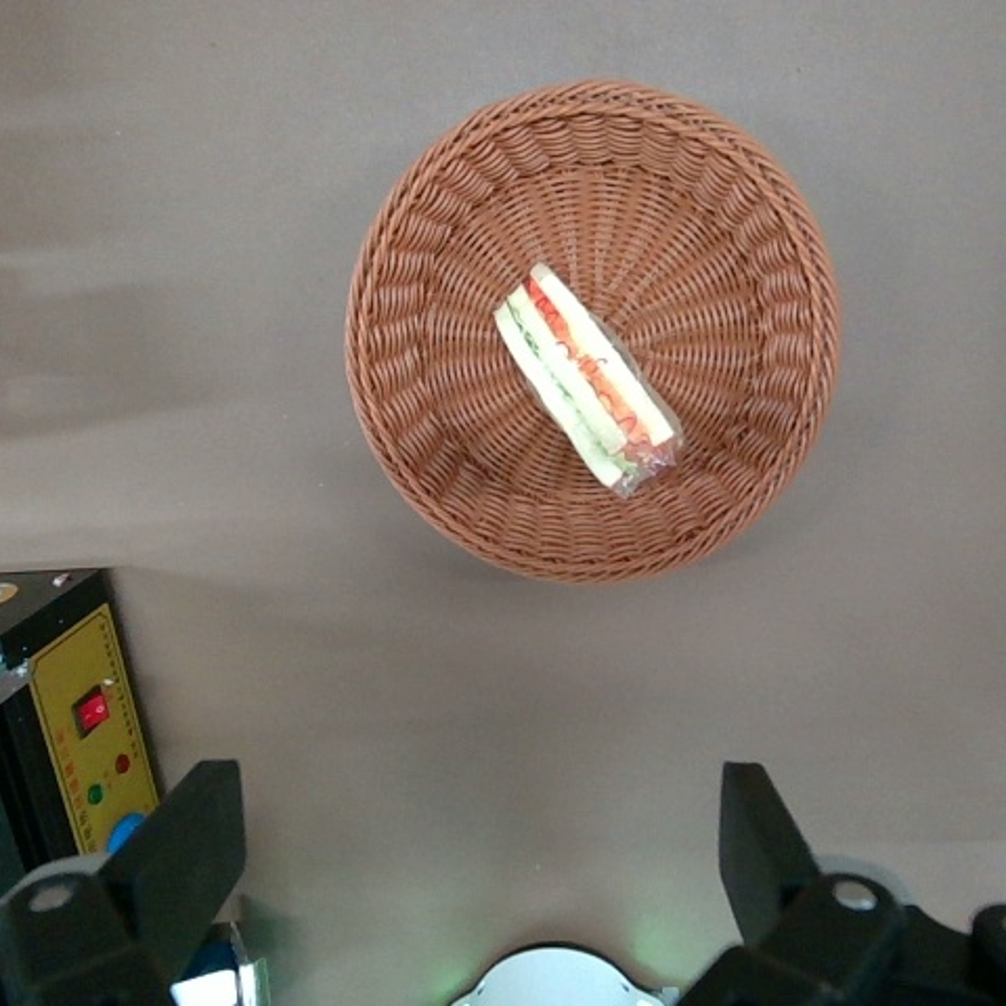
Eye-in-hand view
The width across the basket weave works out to 28.7 centimeters.
